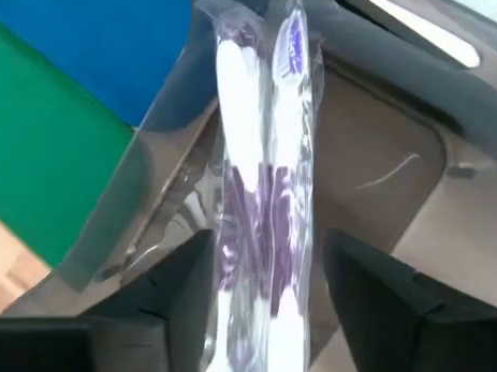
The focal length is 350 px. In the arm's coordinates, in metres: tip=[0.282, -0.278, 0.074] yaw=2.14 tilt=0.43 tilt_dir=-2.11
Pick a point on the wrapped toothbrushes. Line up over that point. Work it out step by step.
Wrapped toothbrushes: pixel (256, 192)
Where the gripper would land: (280, 231)
Offset right in the picture ≈ -0.009 m
Offset up in the picture ≈ 0.015 m
Picture right, in the arm's axes = (cos(yaw), sin(yaw)) = (cos(2.14), sin(2.14)) = (-0.539, 0.842)
Picture up, in the arm's axes = (-sin(yaw), cos(yaw)) = (-0.842, -0.539)
Move = offset right × picture right + offset up × picture up = -0.009 × (-0.539, 0.842) + 0.015 × (-0.842, -0.539) = (-0.008, -0.016) m
New position = tip + move = (0.282, -0.278) + (-0.008, -0.016) = (0.274, -0.294) m
Distance to move = √((-0.008)² + (-0.016)²) = 0.018 m
Lined up already (within 0.02 m)? 0.018 < 0.02, so yes
